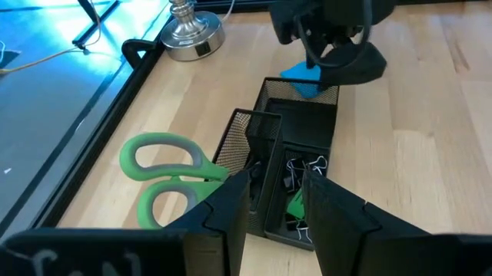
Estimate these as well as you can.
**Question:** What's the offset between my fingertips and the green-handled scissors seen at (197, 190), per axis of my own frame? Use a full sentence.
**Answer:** Relative to the gripper's fingertips, the green-handled scissors seen at (197, 190) are positioned 2.0 in to the left, 1.9 in down and 2.9 in forward.

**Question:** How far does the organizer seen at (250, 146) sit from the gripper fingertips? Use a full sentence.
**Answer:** The separation between the fingertips and the organizer seen at (250, 146) measures 7.4 in.

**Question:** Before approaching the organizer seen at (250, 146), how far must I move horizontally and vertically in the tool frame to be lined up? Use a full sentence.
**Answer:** In the end effector's frame, pointing the fingers straight at the organizer seen at (250, 146) calls for a shift of 0.3 in to the left and 2.0 in down.

